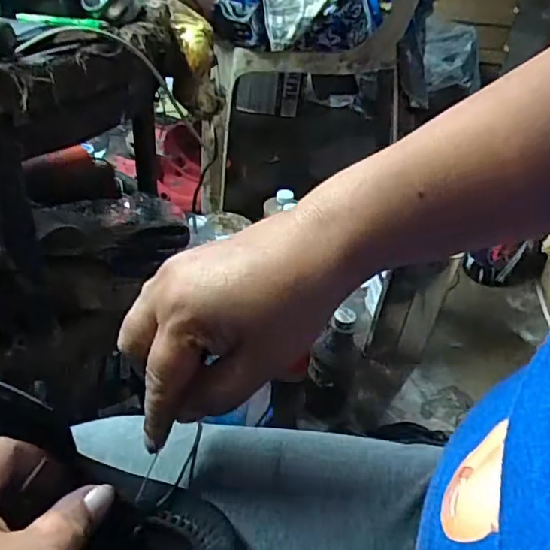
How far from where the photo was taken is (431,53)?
1540 mm

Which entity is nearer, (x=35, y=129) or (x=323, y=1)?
(x=35, y=129)

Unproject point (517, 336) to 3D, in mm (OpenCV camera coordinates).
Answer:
(423, 108, 1029)

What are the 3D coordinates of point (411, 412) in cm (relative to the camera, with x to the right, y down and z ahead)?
(20.7, 20.9, 89.0)

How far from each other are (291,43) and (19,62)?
57.3 centimetres

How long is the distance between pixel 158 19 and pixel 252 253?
355 mm

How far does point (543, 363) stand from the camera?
0.208m

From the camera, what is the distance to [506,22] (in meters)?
1.792

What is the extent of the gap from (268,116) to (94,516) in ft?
4.740

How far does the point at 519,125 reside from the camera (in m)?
0.276

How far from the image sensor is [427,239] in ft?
0.908

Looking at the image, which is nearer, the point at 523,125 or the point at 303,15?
the point at 523,125

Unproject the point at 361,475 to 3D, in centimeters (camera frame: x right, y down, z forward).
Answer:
(4.6, 10.7, 31.3)

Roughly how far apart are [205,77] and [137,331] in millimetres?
383

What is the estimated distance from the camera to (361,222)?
0.870 feet

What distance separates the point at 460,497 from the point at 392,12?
2.844 feet

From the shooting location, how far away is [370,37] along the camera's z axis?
92.6cm

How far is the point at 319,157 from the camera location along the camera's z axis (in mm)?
1523

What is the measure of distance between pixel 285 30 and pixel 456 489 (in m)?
0.805

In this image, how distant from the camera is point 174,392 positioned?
26.9 centimetres

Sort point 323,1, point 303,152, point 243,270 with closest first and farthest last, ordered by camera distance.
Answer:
point 243,270
point 323,1
point 303,152

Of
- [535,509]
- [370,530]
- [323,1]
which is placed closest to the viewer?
[535,509]

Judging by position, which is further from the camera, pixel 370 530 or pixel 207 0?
pixel 207 0
